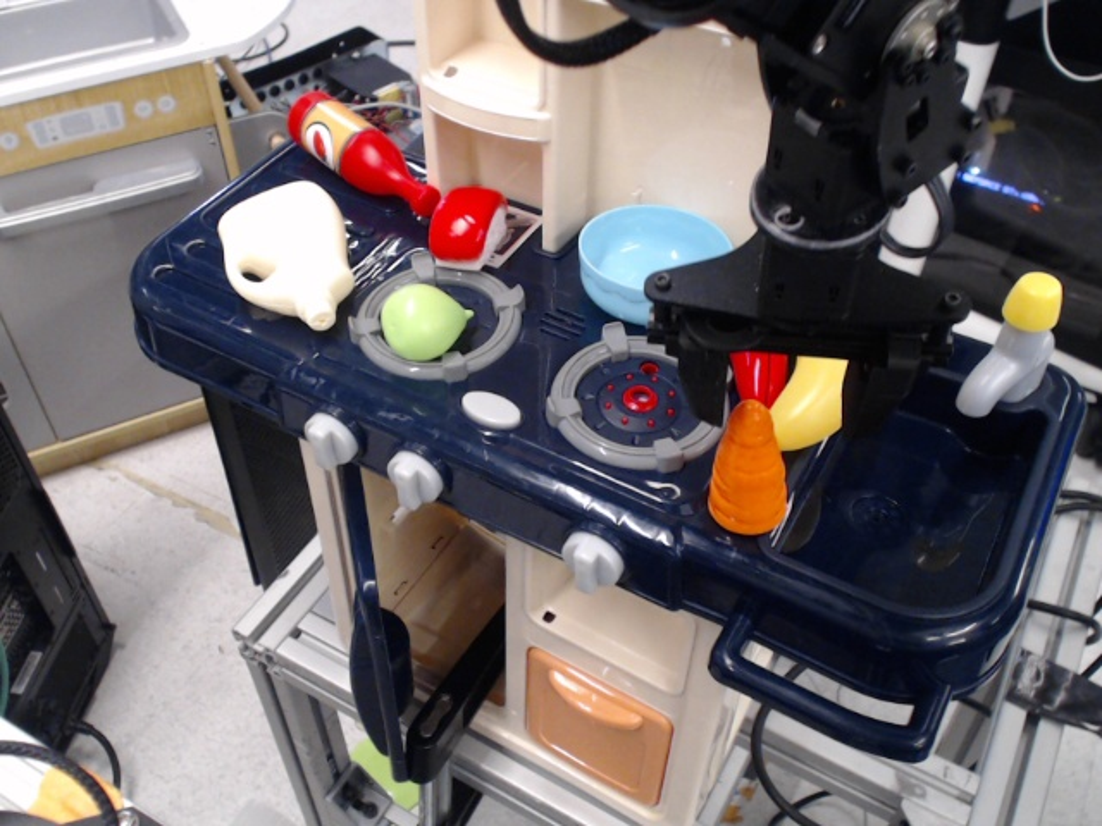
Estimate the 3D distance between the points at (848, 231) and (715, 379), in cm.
8.3
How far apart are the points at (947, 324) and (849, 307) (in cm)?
3.3
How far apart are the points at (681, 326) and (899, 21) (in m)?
0.145
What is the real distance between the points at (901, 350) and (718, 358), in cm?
5.9
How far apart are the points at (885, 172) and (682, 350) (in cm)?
10.2
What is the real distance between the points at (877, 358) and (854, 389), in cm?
4.2
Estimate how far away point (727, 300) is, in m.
0.342
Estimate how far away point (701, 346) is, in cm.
35.1
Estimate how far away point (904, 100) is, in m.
0.251
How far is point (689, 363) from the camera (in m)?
0.358
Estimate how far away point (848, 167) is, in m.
0.272
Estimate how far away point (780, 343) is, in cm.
35.5
